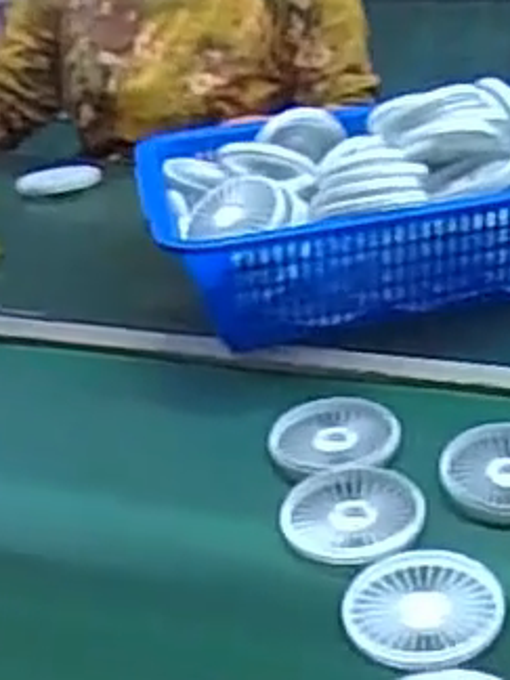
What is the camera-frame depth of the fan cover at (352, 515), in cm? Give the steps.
Opposite edges: (278, 515), (426, 515)
Physical span across the line of sight: about 9.6 cm
Span in the image = 426 - 278 = 148 px
Focal length: about 1220 px
Depth = focal length * physical span / span in the image = 1220 * 9.6 / 148 = 79.1 cm
